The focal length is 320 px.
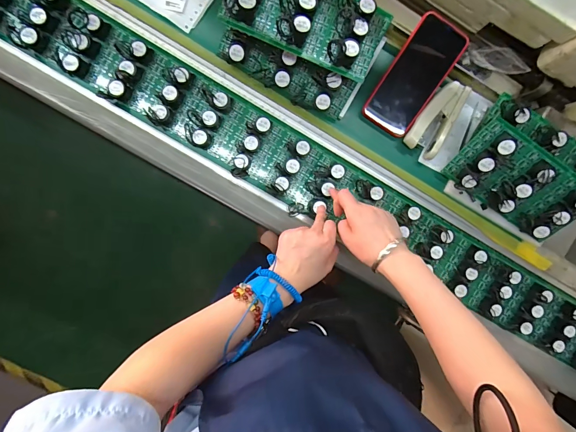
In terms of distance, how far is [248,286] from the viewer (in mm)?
390

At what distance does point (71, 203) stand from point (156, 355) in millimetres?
1057

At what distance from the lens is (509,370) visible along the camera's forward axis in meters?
0.320

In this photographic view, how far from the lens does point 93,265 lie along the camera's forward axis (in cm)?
120.1

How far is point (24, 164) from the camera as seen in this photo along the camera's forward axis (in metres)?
1.095

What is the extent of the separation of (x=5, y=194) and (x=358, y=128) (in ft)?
4.092

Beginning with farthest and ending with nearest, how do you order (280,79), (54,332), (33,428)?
(54,332) → (280,79) → (33,428)

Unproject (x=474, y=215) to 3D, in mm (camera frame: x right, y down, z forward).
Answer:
(305, -1, 528)

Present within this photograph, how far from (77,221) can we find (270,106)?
3.310 feet

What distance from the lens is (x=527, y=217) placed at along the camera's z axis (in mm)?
499

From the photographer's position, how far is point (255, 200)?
51.3 cm

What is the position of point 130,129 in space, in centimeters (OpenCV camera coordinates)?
(-23.4, -12.9, 48.3)

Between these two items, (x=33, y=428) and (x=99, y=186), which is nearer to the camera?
(x=33, y=428)

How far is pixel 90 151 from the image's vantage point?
1163 mm

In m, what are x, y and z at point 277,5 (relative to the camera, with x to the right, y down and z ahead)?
(-0.013, -0.269, 0.414)

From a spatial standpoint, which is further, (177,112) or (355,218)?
(177,112)

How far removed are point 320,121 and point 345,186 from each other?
109 mm

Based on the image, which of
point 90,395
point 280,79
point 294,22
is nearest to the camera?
point 90,395

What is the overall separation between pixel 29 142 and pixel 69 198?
215 mm

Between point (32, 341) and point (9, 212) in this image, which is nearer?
point (9, 212)

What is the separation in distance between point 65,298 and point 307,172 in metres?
1.176

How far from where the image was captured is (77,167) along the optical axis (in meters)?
1.149

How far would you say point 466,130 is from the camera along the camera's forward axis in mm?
520
